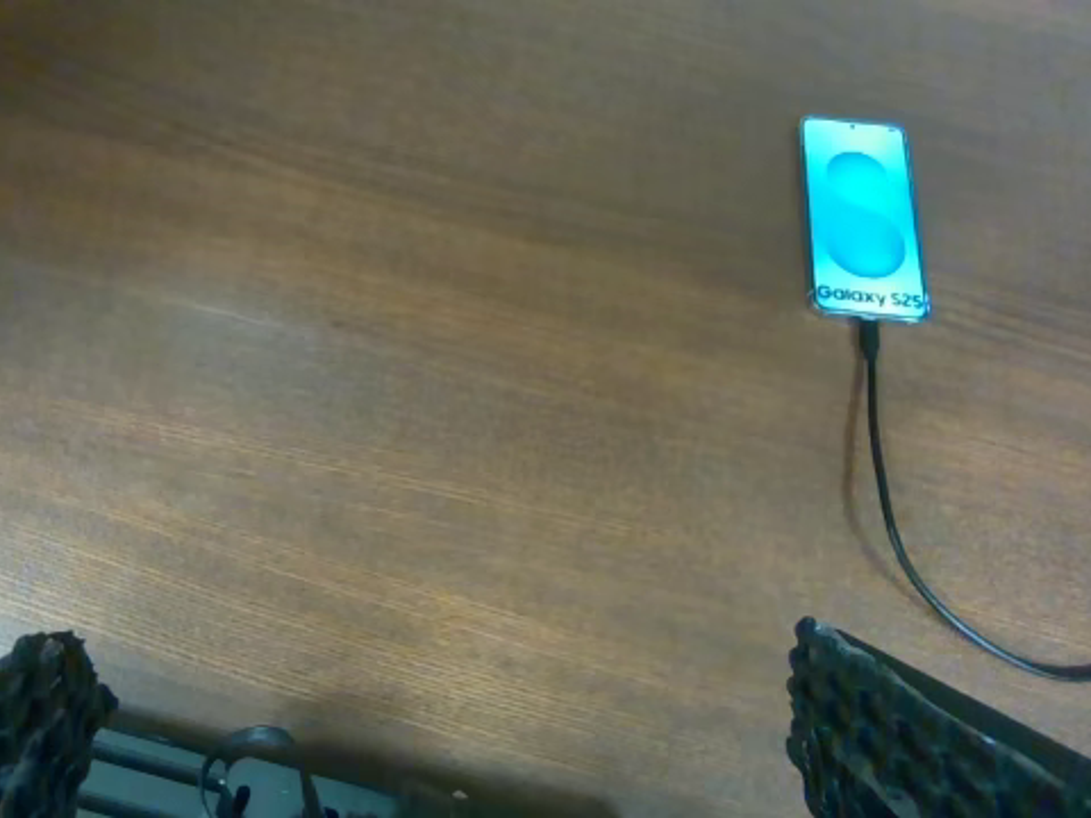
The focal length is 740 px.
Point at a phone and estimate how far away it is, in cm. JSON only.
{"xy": [867, 262], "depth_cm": 45.5}
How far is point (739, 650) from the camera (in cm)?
38.1
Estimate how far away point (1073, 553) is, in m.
0.406
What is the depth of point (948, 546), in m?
0.404
